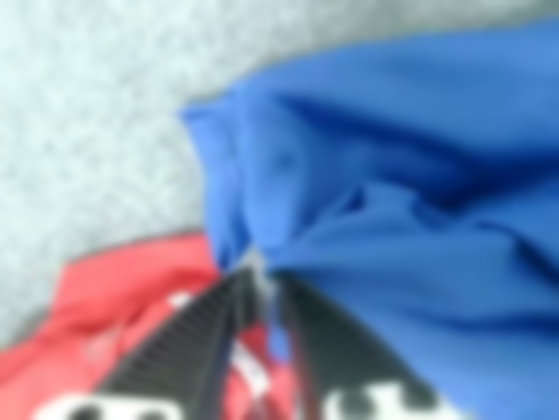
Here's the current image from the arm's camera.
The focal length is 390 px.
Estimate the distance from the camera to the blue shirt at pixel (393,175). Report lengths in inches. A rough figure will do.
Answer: 7 inches
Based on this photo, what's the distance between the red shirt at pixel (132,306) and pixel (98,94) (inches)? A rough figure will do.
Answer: 5 inches
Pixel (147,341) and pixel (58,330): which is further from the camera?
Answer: pixel (58,330)
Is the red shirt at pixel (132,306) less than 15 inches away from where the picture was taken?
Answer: yes
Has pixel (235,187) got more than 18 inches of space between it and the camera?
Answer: no
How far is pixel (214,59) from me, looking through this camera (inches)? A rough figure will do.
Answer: 8 inches
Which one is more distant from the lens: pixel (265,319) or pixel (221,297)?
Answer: pixel (265,319)
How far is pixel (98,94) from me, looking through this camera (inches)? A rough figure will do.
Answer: 9 inches
